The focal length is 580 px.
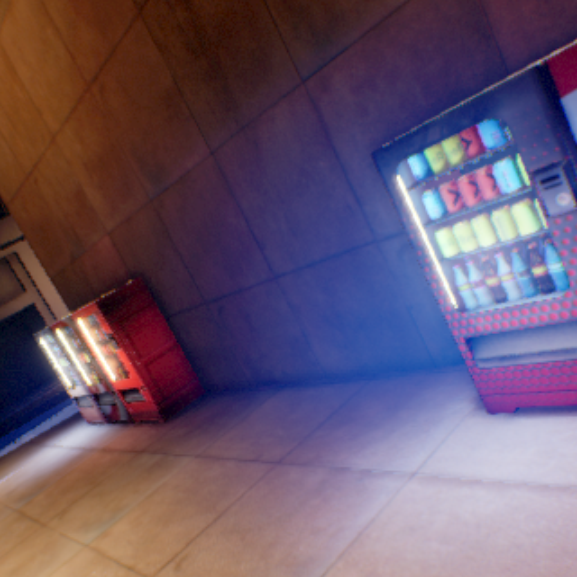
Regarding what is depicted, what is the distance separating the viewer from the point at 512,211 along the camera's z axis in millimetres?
3736

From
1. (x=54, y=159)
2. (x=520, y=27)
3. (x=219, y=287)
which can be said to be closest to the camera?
(x=520, y=27)

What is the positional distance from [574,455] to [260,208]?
3812 millimetres

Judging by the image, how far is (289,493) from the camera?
4.47 meters

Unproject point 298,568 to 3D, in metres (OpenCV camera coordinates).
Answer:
(0.06, 1.78, 3.47)

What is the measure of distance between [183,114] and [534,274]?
159 inches

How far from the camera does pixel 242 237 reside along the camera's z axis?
6.59 m

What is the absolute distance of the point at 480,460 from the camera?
3789 millimetres

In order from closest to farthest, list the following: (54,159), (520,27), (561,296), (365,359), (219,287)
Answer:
(561,296) → (520,27) → (365,359) → (219,287) → (54,159)

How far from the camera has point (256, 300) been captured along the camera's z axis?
6918 mm

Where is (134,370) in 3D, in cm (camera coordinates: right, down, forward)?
(-228, 122, 813)

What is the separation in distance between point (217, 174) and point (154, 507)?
3.58 m

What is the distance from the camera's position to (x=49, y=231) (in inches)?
390

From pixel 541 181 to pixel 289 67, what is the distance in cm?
262

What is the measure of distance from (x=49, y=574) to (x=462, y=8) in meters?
5.69

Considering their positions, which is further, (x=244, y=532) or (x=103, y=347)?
(x=103, y=347)

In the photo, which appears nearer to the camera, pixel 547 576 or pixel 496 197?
pixel 547 576

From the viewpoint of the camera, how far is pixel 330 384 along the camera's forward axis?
6453mm

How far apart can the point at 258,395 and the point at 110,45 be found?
4.41m

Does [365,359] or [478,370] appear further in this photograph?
[365,359]

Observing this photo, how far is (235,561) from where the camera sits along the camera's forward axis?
385 centimetres

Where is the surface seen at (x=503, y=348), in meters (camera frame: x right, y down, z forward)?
(1.41, 0.44, 4.06)

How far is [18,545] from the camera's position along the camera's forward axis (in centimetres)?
610
